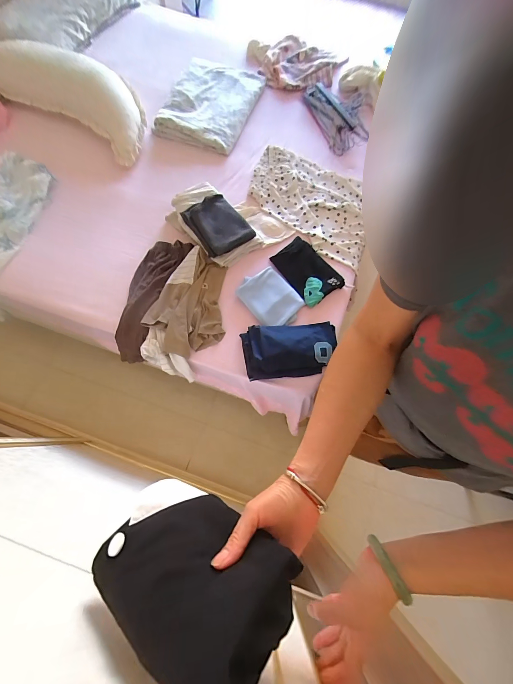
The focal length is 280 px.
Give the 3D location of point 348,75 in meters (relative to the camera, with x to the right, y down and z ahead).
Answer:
(0.438, -1.276, 1.333)

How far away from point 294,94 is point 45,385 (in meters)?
1.916

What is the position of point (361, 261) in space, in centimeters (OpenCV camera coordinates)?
(41.2, -31.7, 109.8)

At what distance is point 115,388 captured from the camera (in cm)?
139.5

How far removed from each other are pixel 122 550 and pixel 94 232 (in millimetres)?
970

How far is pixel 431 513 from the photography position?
3.911 feet

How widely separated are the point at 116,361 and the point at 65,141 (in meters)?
0.975

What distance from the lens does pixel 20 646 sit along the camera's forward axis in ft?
0.789

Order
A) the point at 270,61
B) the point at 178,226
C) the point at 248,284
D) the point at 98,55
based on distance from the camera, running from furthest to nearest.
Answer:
1. the point at 270,61
2. the point at 98,55
3. the point at 178,226
4. the point at 248,284

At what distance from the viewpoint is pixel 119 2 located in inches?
49.29

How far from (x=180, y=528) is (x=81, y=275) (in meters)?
0.896

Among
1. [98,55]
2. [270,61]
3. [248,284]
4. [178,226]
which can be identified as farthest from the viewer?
[270,61]

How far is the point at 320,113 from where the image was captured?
1.315 m

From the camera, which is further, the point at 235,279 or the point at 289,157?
the point at 289,157

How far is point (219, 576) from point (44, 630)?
170 mm

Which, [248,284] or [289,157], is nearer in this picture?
[248,284]

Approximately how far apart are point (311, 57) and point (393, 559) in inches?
76.51

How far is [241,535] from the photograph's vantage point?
0.292m

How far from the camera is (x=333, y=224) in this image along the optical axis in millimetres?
1096

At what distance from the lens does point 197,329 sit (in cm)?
90.8

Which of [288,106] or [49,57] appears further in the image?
[288,106]

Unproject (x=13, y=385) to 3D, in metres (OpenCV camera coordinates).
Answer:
(-1.263, 0.227, 1.452)

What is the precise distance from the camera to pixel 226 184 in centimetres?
114.4
